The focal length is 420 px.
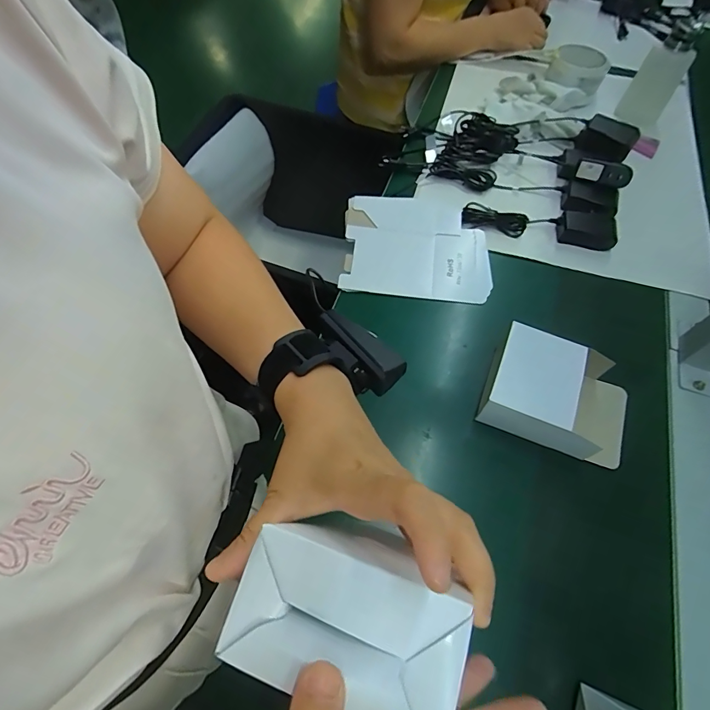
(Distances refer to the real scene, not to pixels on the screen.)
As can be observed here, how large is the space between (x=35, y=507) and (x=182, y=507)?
2.76 inches

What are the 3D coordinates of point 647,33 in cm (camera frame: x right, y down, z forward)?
(58.9, -64.8, 83.7)

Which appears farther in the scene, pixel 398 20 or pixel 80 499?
pixel 398 20

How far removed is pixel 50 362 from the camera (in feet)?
0.435

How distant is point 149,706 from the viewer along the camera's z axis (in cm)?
24.1

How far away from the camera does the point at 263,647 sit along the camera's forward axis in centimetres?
18.2

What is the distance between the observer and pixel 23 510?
0.135 m

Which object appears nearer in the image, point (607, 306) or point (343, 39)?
point (607, 306)

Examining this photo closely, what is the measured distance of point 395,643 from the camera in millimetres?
170

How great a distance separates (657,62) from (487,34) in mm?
291

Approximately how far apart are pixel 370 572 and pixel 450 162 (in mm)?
604

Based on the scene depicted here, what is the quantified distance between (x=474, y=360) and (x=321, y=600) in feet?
1.176

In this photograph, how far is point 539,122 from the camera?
0.659 meters

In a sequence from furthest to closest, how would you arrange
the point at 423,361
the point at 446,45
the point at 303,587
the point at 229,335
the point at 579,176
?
the point at 446,45 → the point at 579,176 → the point at 423,361 → the point at 229,335 → the point at 303,587

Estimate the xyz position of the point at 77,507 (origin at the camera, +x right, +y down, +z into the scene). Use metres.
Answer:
(-0.098, 0.054, 0.147)

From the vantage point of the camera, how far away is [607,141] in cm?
61.8

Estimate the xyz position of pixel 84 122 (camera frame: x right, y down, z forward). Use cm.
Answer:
(-10.4, -8.9, 16.0)

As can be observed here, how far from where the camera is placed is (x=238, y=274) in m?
0.306

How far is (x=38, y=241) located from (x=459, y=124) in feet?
2.212

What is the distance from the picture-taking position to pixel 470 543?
193 millimetres

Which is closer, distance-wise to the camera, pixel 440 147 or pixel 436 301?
pixel 436 301

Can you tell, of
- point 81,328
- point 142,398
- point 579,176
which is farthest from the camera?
point 579,176

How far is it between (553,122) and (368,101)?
43.1cm
